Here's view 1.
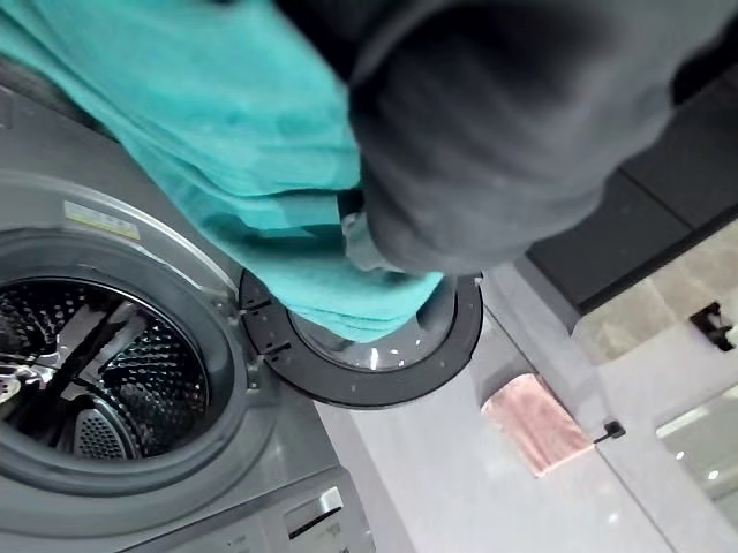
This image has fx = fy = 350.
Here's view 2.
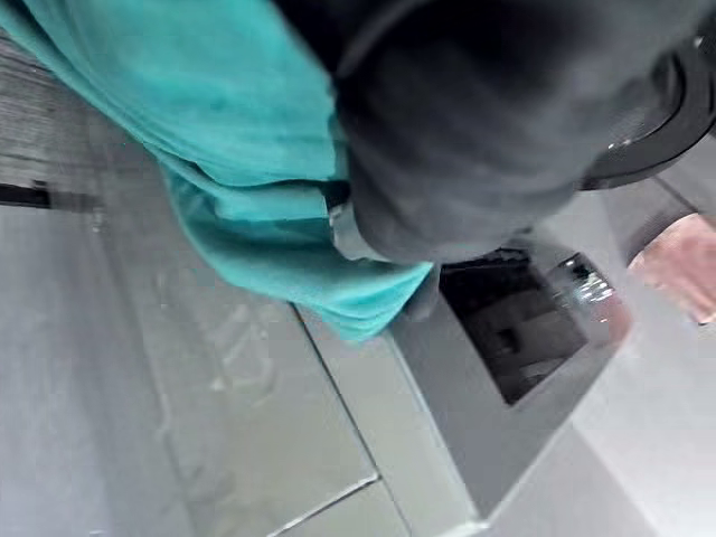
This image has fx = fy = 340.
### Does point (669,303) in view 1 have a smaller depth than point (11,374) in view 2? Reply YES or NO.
NO.

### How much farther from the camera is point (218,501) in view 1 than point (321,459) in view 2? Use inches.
9.6 inches.

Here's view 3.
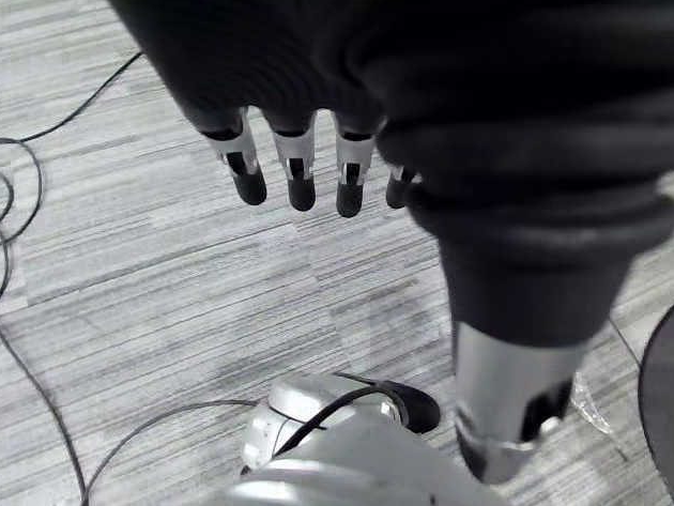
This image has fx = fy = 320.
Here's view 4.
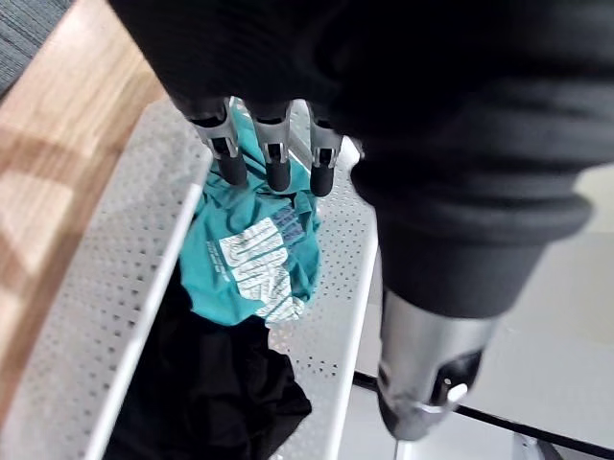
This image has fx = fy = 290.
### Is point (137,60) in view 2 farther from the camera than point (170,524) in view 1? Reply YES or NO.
NO.

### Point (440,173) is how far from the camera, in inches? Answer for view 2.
2.4 inches.

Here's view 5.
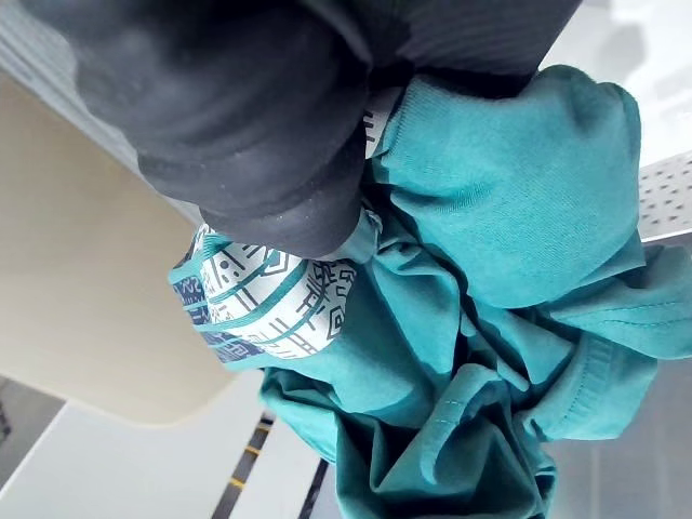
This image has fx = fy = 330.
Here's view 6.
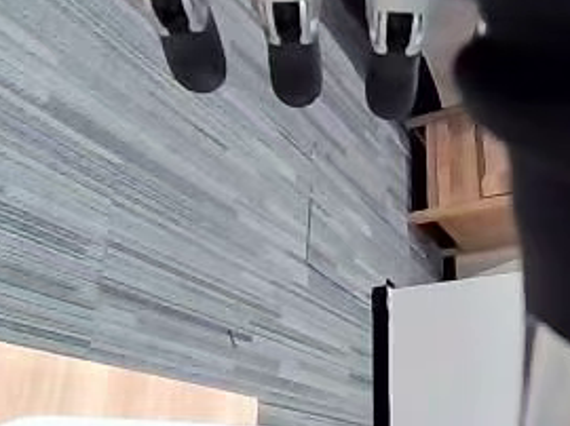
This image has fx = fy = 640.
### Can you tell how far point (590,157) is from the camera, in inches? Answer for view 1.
2.3 inches.

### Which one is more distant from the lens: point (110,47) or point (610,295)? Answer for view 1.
Point (610,295).

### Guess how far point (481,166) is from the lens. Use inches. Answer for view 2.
2.4 inches.

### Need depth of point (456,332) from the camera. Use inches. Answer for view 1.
23.4 inches.

